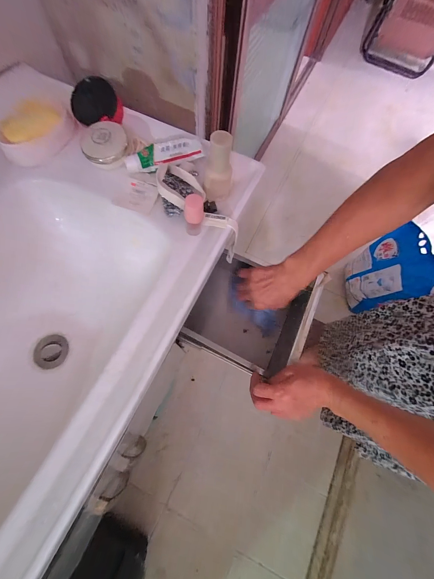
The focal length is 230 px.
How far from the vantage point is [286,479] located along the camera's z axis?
893 mm

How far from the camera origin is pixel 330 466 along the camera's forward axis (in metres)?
0.91

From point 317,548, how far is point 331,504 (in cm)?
13.6

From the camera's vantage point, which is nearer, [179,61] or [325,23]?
[179,61]

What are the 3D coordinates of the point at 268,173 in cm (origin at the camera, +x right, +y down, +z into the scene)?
(27.8, -63.1, 125.9)

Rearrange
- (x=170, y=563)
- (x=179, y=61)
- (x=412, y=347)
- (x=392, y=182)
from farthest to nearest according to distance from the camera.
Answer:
(x=170, y=563), (x=412, y=347), (x=179, y=61), (x=392, y=182)

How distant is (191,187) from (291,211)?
38.66 inches

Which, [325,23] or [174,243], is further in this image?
[325,23]

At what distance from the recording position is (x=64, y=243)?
403mm

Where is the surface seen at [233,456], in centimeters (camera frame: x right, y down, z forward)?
(6.2, 64.9, 91.8)

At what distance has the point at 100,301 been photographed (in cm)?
43.6

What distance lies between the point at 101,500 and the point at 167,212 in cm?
48.3

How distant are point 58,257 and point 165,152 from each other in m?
0.26

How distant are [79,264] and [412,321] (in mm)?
675

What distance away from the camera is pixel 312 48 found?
1.49m

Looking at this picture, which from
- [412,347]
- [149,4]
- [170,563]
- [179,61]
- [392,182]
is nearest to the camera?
[392,182]

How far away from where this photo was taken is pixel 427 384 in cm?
41.5

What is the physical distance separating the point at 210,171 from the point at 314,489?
3.726ft

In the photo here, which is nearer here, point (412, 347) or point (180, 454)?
point (412, 347)

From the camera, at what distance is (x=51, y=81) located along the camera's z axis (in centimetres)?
38.8

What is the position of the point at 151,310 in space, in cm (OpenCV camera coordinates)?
(-8.6, 2.6, 30.2)

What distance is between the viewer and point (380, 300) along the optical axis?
35.32 inches

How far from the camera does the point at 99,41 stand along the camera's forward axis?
398 millimetres
